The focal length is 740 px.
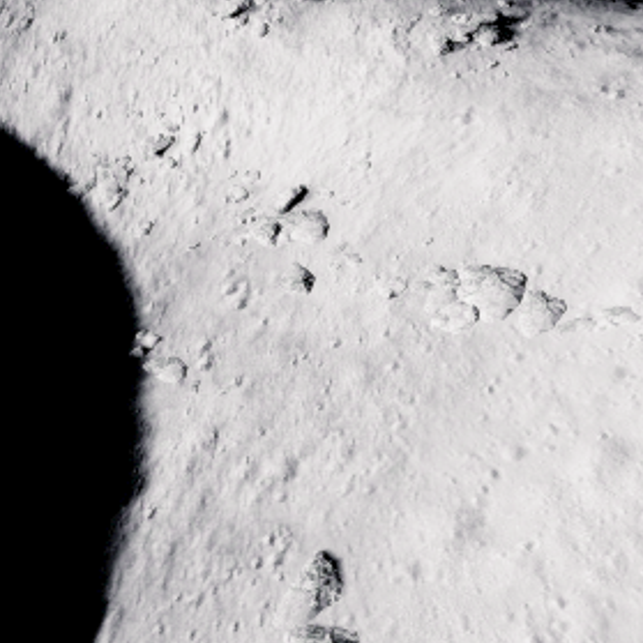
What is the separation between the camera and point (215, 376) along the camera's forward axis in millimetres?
24140

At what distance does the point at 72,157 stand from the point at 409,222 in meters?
19.2

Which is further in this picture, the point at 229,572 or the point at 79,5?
the point at 79,5

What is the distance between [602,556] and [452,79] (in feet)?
78.6

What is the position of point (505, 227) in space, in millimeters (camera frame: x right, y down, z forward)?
(5960, -3229, 24884)

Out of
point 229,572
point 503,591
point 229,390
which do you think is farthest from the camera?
point 229,390

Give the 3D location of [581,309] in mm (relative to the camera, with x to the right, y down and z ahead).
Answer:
(6678, -481, 20468)

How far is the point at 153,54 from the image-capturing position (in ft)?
129

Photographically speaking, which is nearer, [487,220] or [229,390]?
[229,390]

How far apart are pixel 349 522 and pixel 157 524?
495cm

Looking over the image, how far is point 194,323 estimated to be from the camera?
26704 mm

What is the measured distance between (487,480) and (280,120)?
22321 millimetres

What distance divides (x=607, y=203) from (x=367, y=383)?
9.52 meters

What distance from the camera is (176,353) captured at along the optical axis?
25.7 m

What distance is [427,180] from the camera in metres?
28.7

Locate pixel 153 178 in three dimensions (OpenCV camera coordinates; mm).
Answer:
(-8153, -6878, 34471)

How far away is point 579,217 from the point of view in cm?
2368

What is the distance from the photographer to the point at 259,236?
29764 mm

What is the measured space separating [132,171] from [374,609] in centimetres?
2546

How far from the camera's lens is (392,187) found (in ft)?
96.0

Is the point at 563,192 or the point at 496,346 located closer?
the point at 496,346

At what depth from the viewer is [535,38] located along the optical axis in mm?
34366

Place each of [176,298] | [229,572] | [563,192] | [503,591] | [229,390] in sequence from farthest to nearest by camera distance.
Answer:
[176,298], [563,192], [229,390], [229,572], [503,591]
